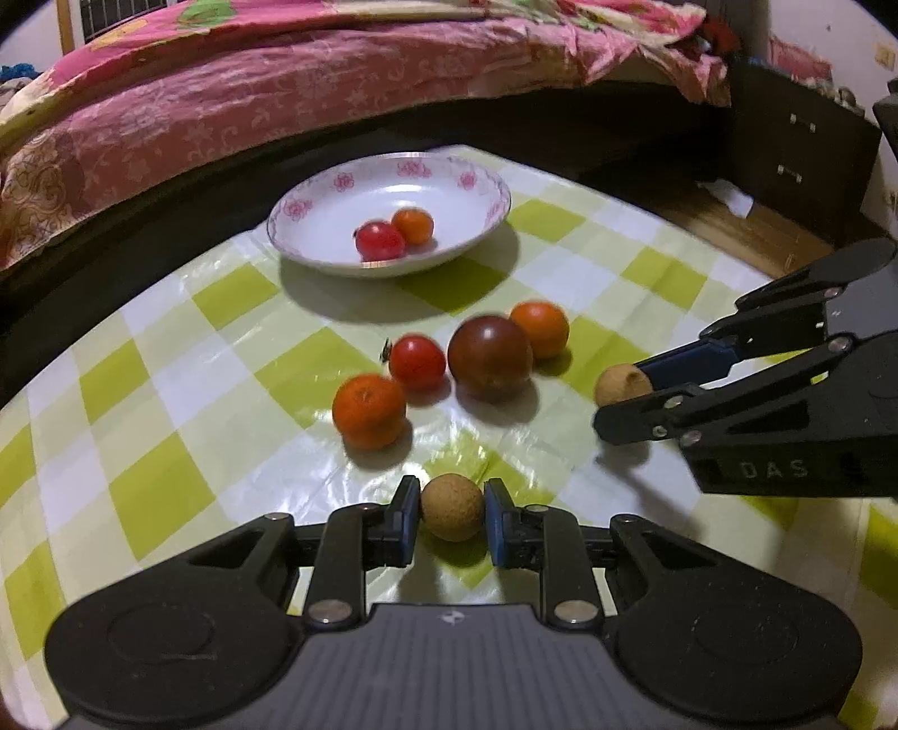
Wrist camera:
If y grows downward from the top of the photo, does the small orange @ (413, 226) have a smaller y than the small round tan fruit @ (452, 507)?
yes
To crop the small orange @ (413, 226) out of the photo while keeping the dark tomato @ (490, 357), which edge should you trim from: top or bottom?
top
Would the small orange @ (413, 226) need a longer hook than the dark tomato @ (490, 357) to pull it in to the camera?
yes
